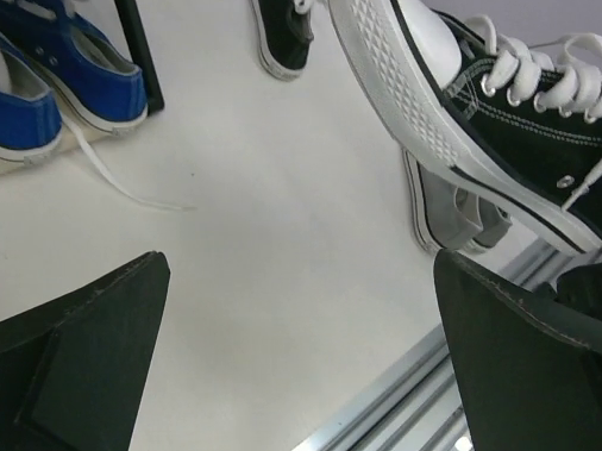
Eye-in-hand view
**Range to the sneaker @ [481, 108]?
1. 2.0 inches
2. 8.1 inches
3. 4.0 inches**
2. 8.1 inches

**checking depth order, the surface at [258, 89] or the surface at [67, 164] nearer the camera?
1. the surface at [67, 164]
2. the surface at [258, 89]**
1. the surface at [67, 164]

**how far past the surface at [249, 446] is the surface at [525, 243], depth-wise
1. 25.9 inches
2. 12.1 inches**
2. 12.1 inches

**Give an estimate of the distance between the surface at [258, 89] and the sneaker @ [481, 108].
1. 18.0 inches
2. 10.5 inches**
1. 18.0 inches

**Which is farther out, the surface at [463, 149] or the surface at [414, 205]?
1. the surface at [463, 149]
2. the surface at [414, 205]**
2. the surface at [414, 205]

**Work out how far the surface at [249, 446] is from the surface at [525, 243].
1. 13.0 inches
2. 33.2 inches
3. 20.7 inches**
3. 20.7 inches

**How far away from the viewer does the surface at [215, 52] sit?
1. 14.3 inches
2. 24.3 inches**
2. 24.3 inches

